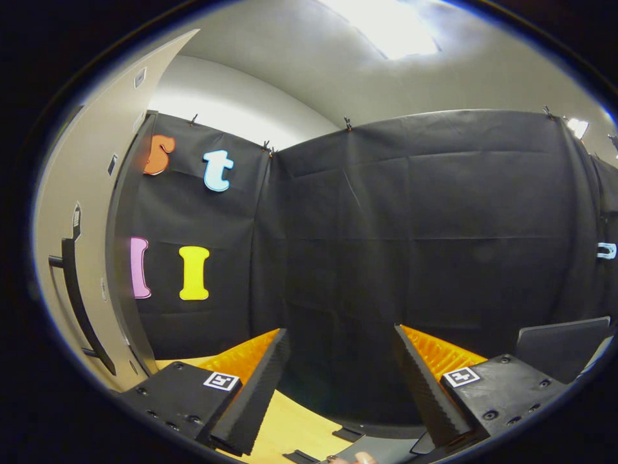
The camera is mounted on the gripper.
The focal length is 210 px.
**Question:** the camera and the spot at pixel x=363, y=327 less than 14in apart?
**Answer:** No.

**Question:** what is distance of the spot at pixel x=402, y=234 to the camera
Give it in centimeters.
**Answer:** Approximately 73.7cm.

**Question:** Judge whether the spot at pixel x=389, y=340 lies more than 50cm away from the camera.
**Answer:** Yes.

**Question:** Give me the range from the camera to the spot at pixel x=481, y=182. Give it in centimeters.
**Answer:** Approximately 55.4cm.

